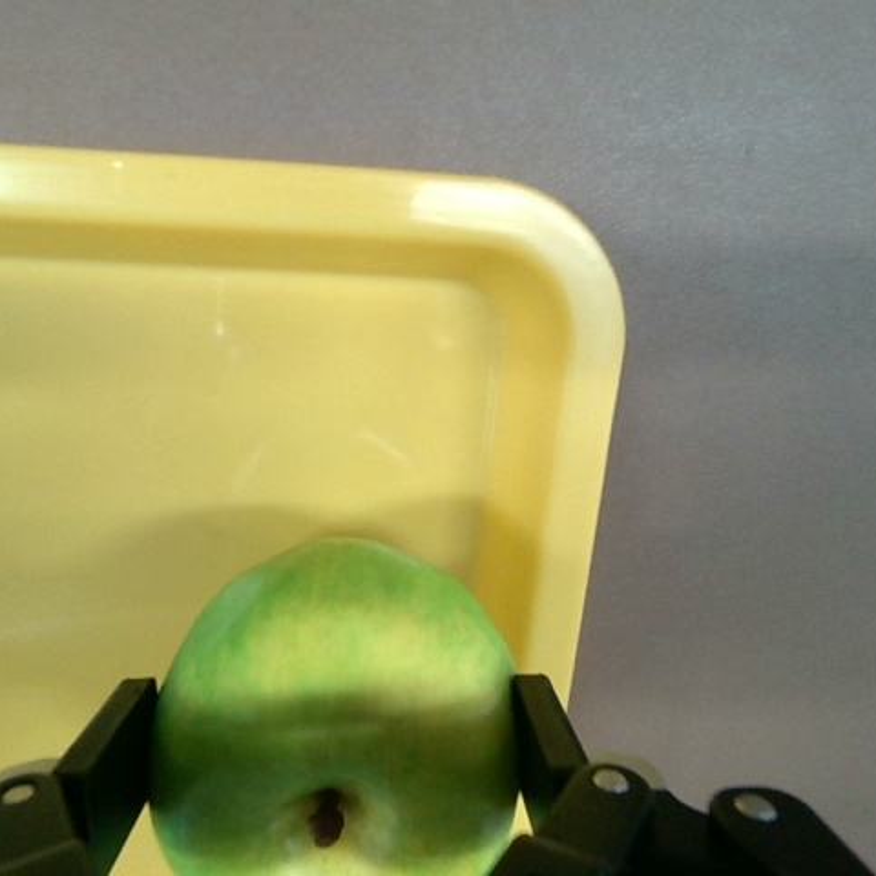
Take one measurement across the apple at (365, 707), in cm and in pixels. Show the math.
True size ≈ 7.0 cm
Edge pixels: (157, 707), (511, 707)
Size in the image = 511 − 157 = 354 px
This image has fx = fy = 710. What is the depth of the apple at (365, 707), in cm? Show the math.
Distance from the camera = focal length × true size ÷ size in the image = 710 × 7.0 ÷ 354 = 14.0 cm
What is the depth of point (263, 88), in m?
0.169
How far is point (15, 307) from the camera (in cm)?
17.2
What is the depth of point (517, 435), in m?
0.181
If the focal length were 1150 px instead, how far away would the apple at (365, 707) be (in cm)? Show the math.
Distance from the camera = focal length × true size ÷ size in the image = 1150 × 7.0 ÷ 354 = 22.7 cm
